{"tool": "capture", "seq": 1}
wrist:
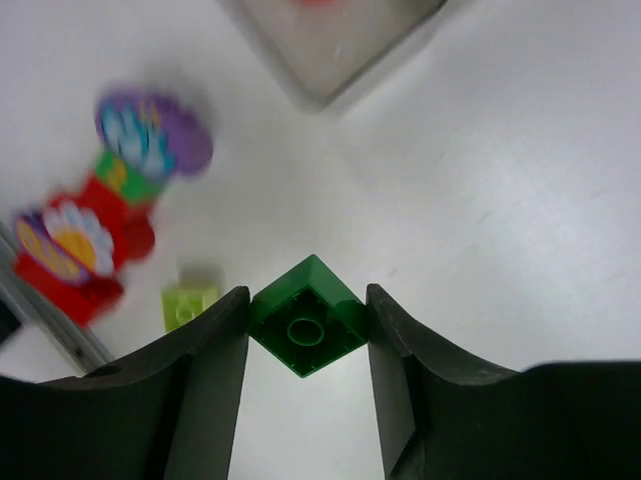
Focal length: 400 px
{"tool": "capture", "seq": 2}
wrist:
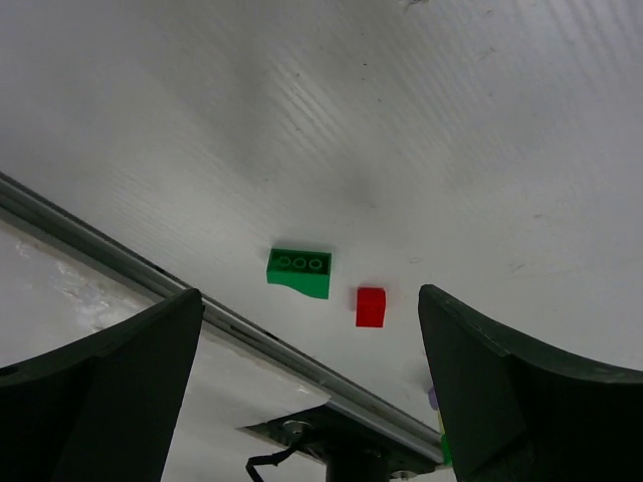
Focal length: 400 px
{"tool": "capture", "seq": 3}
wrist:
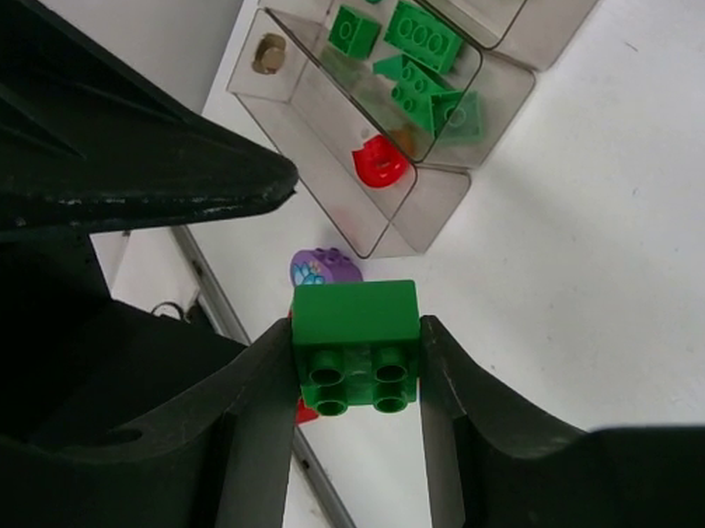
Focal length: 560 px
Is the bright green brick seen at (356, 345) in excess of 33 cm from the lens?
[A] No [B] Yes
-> [A] No
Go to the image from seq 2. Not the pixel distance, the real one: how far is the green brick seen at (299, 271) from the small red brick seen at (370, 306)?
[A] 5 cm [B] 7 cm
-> [A] 5 cm
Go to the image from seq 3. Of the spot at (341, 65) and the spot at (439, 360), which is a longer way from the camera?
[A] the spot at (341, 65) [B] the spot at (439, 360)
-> [A] the spot at (341, 65)
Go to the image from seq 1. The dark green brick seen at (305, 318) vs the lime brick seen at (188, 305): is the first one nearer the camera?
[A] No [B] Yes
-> [B] Yes
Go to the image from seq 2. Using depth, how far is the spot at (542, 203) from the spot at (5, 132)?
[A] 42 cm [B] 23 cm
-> [B] 23 cm
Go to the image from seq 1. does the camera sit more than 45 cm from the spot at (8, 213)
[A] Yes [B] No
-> [B] No
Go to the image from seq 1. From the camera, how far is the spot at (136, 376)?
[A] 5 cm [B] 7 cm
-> [B] 7 cm
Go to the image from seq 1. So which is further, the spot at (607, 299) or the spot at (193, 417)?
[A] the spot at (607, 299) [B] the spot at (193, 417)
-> [A] the spot at (607, 299)
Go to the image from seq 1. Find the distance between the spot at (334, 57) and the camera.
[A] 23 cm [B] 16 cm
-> [A] 23 cm
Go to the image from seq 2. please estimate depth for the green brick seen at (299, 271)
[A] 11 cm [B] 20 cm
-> [B] 20 cm
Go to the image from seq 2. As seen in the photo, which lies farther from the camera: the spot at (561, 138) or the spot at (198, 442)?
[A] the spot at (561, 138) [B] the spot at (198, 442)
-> [B] the spot at (198, 442)
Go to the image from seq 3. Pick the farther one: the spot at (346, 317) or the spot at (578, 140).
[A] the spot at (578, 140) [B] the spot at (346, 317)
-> [A] the spot at (578, 140)
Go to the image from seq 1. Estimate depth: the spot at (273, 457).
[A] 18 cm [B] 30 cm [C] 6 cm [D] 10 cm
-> [B] 30 cm
